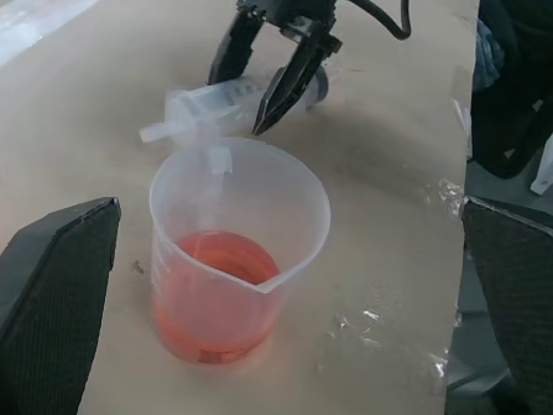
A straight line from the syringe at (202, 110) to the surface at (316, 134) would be 9.3cm long.
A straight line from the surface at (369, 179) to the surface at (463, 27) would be 32.3cm long.
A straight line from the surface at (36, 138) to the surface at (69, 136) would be 2.0cm long.
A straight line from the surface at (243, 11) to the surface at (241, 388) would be 22.2cm long.
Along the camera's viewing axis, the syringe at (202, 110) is 31.1cm out.
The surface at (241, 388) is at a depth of 22.7cm.
